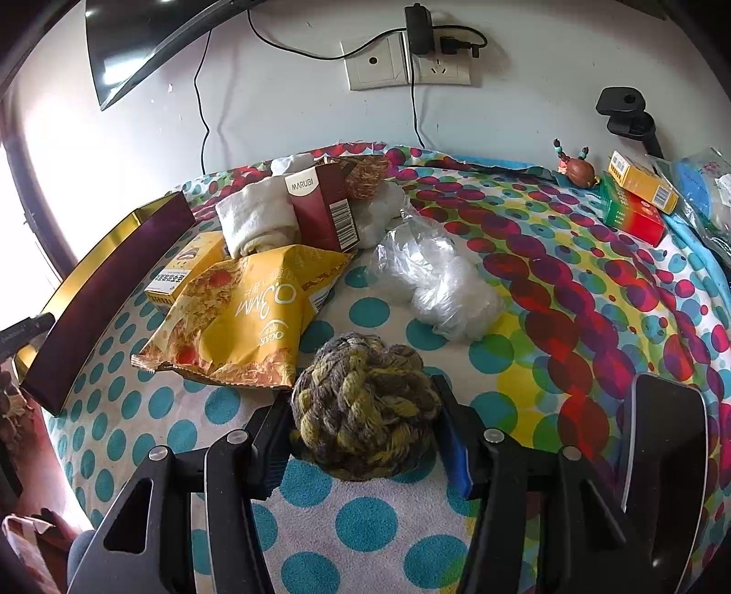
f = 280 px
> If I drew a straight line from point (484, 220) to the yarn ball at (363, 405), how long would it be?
Around 0.214 m
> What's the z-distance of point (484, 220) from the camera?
Around 0.226 m
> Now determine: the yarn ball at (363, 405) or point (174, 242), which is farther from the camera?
Point (174, 242)
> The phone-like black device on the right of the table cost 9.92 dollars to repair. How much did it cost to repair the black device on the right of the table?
It cost 9.92 dollars to repair.
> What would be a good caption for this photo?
A robot gripper works over a cluttered table with a colourful dotted cloth, snack packaging and small boxes.
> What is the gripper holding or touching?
The gripper has a knotted ball of grey and yellow rope or yarn between its two fingers.
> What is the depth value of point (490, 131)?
Around 0.309 m
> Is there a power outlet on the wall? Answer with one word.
Yes
